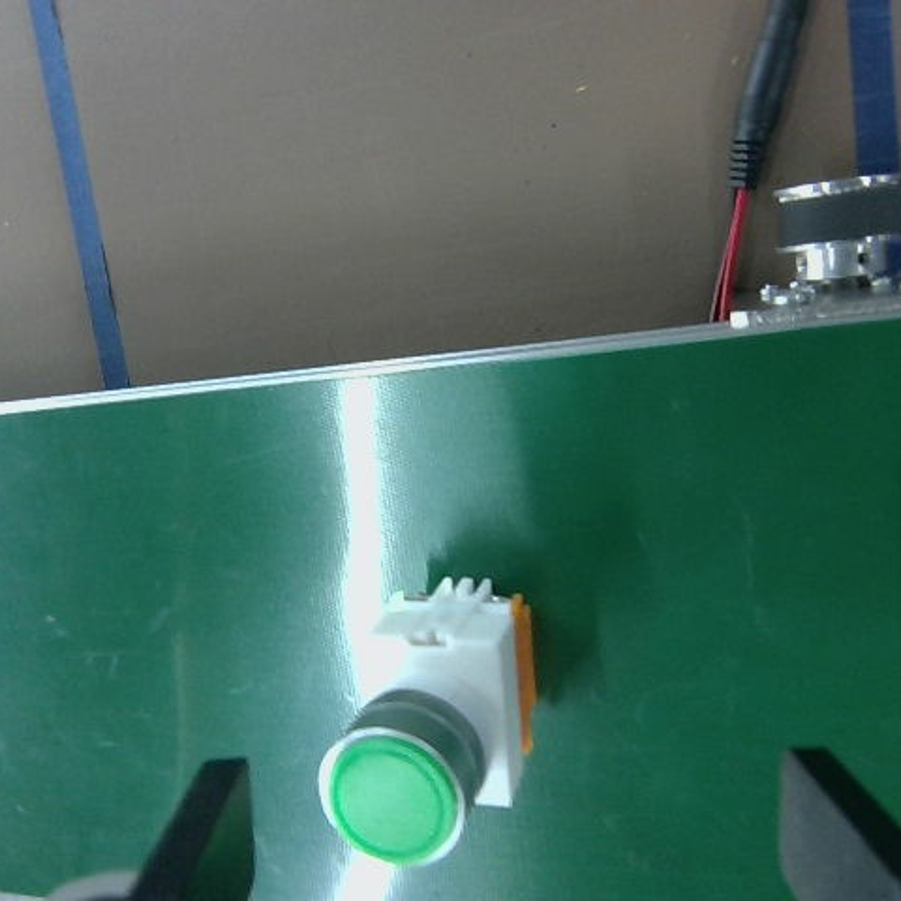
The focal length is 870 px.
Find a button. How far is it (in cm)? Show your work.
Position in the image: (432, 742)
Edges: (385, 861), (493, 591)
Apparent span = √((493 − 385)² + (861 − 591)²) = 291 px
Actual span ≈ 6.1 cm
Distance = focal length × actual span / apparent span = 870 × 6.1 / 291 = 18.2 cm
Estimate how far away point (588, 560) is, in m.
0.197
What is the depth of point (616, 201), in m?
0.243
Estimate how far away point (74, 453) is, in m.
0.231
